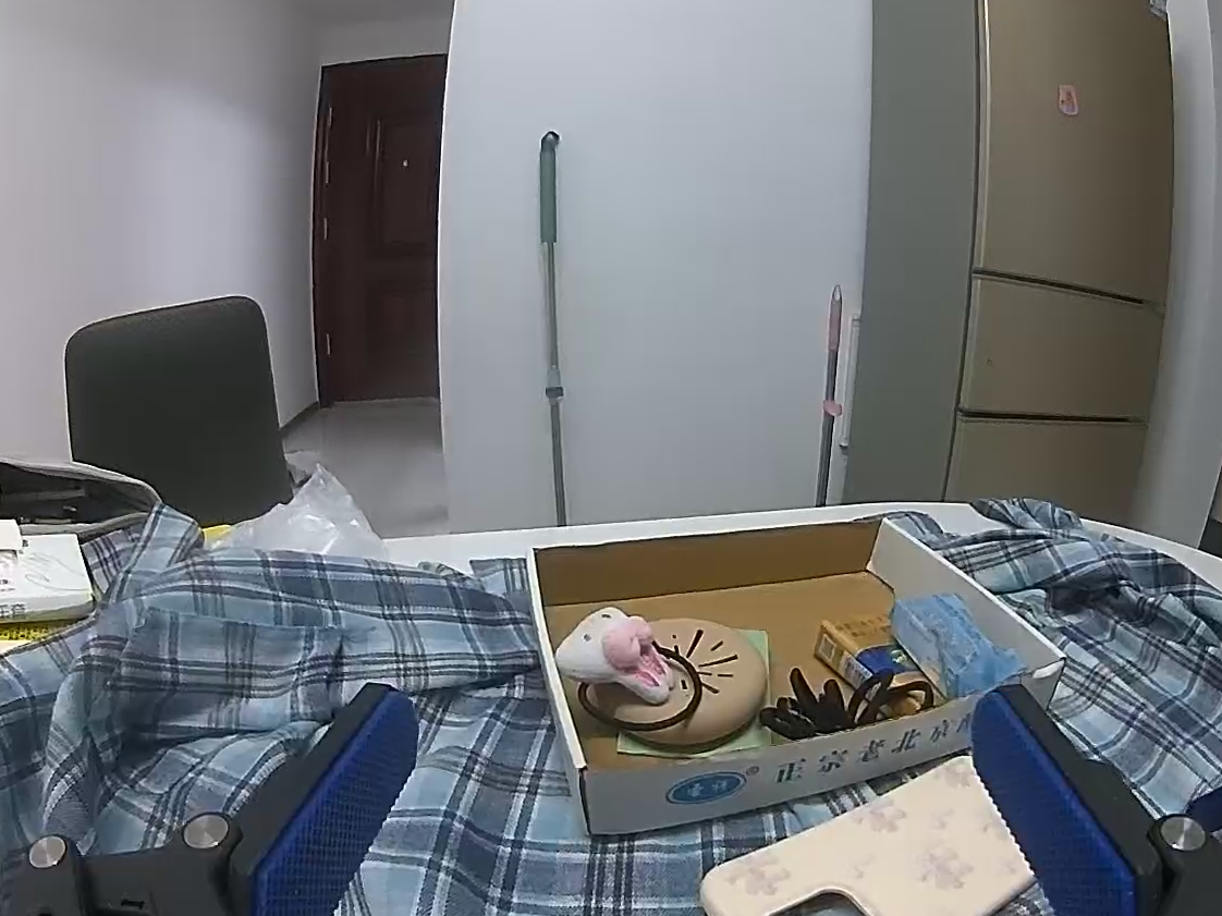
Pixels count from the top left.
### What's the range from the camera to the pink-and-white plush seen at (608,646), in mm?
Somewhere near 277 mm.

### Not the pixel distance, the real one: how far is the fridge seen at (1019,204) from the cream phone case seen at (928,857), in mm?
Roughly 1099 mm.

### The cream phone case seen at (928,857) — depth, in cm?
About 21.5 cm from the camera.

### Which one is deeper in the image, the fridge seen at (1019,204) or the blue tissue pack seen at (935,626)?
Probably the fridge.

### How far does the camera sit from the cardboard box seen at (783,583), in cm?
Estimated at 43.5 cm.

